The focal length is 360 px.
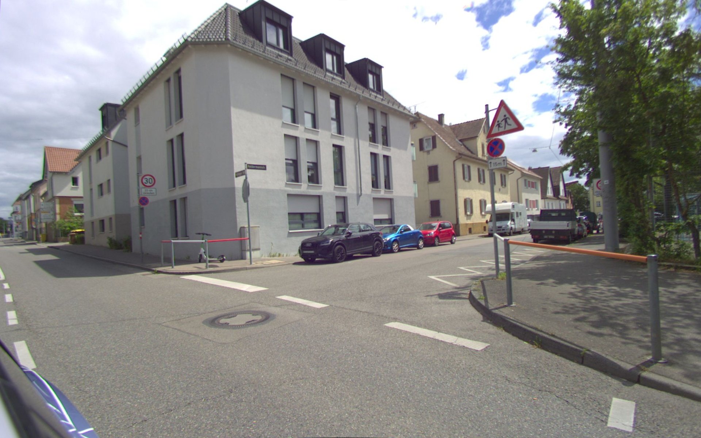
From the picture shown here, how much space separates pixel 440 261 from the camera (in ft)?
42.0

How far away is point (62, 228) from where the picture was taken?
4211 cm

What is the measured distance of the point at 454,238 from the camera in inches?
905

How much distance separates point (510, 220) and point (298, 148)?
22.1 meters

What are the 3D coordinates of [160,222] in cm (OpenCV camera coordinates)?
(-932, 24, 1835)

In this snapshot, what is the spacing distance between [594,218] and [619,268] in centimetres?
2805

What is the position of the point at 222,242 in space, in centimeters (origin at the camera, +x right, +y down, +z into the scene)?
(-503, 98, 1495)

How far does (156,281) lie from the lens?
11.3m

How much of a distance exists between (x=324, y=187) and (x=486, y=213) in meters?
19.6

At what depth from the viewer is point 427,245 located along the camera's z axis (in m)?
21.1

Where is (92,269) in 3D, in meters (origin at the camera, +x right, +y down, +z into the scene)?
(-11.18, 2.22, 16.14)

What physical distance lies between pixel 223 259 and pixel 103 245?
2105 centimetres

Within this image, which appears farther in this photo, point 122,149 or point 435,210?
point 435,210

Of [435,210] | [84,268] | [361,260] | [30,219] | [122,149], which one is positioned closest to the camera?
[361,260]

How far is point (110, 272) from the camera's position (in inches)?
570

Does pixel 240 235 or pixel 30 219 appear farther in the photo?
pixel 30 219

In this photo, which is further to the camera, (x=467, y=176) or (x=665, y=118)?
(x=467, y=176)

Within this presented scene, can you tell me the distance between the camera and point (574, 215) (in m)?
21.6

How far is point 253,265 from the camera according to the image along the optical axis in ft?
45.1

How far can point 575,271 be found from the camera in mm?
7832

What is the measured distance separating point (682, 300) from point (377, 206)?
18.6m

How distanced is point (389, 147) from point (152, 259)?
1571 centimetres

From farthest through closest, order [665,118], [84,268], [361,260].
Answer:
1. [84,268]
2. [361,260]
3. [665,118]
